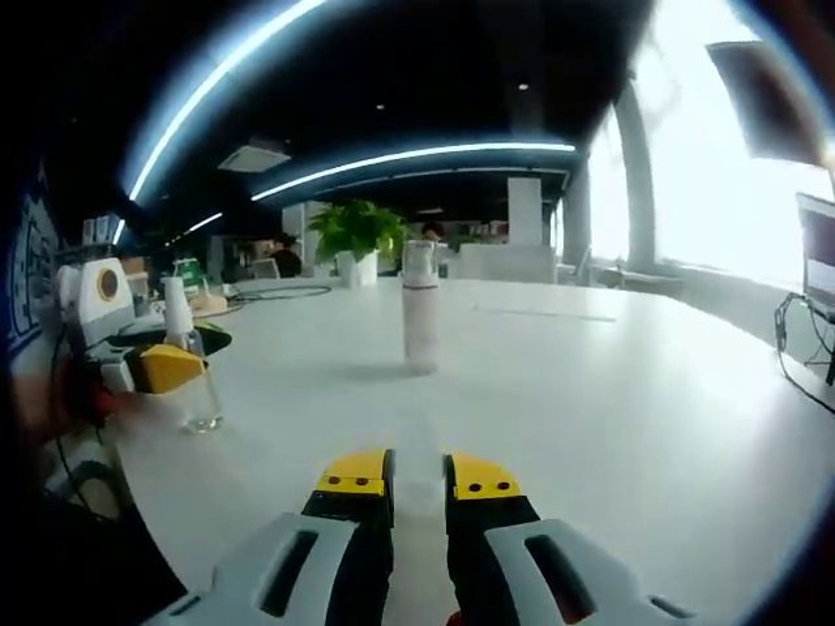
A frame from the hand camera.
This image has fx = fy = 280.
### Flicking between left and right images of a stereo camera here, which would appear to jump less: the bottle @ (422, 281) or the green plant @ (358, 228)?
the green plant

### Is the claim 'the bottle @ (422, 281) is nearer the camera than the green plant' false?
no

